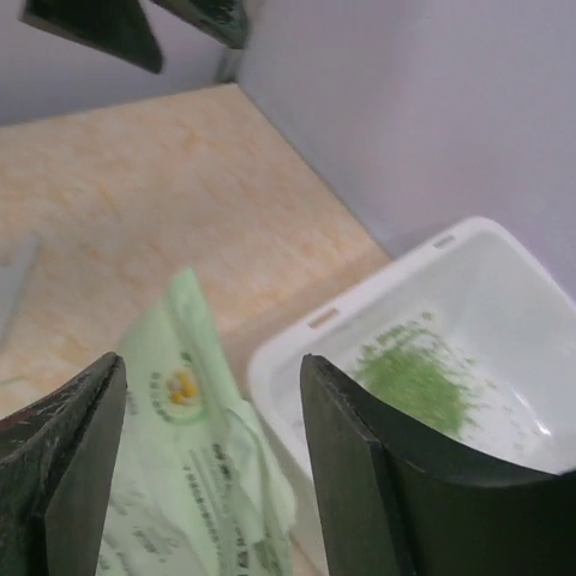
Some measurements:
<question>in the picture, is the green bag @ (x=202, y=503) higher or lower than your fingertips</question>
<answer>lower</answer>
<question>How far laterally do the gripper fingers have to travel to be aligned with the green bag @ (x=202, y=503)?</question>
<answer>left by 13 millimeters</answer>
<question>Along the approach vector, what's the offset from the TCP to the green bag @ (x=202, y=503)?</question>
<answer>29 millimeters</answer>
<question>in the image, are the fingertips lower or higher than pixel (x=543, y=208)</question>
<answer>lower</answer>
